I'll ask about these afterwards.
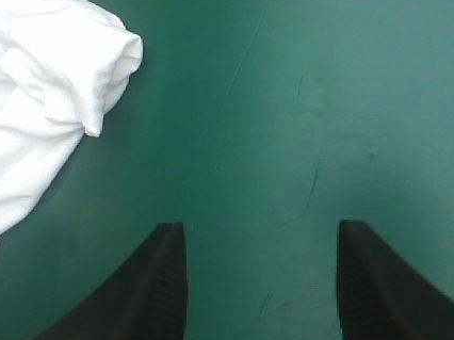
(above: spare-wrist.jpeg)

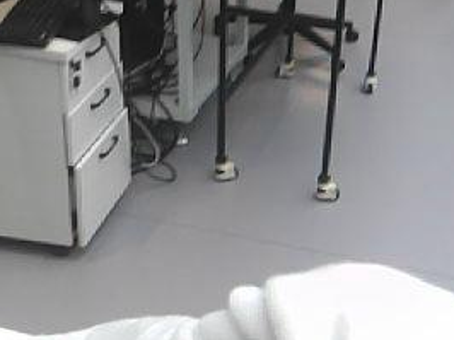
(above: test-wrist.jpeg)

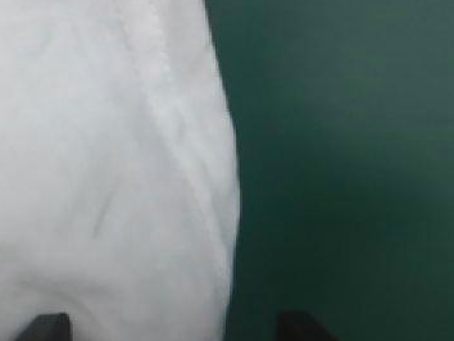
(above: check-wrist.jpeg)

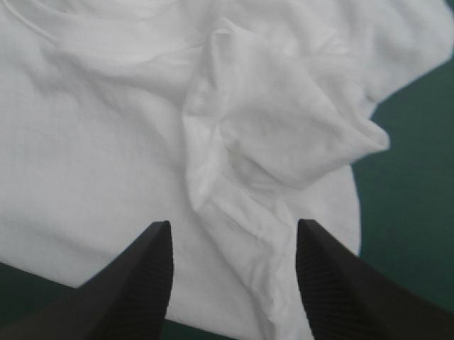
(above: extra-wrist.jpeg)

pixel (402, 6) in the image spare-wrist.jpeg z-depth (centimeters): 32.3
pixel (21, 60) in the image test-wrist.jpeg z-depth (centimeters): 211.5
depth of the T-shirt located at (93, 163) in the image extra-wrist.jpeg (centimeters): 25.4
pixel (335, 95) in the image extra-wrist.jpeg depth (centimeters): 20.9
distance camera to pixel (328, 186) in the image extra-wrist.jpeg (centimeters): 23.1
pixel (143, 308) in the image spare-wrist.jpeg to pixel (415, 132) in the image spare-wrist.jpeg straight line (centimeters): 26.9
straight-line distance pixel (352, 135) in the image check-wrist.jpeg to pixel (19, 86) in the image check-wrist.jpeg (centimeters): 7.2
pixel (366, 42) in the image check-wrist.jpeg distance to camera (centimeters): 14.0
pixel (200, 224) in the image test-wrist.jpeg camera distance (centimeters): 257.3
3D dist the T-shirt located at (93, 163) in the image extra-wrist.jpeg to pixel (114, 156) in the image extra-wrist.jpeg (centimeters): 1.7
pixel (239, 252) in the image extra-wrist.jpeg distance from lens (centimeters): 22.5
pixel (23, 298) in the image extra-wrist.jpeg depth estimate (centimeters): 28.1
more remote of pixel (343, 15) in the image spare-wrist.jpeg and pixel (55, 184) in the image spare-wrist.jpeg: pixel (55, 184) in the image spare-wrist.jpeg
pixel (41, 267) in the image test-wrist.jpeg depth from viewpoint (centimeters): 237.0
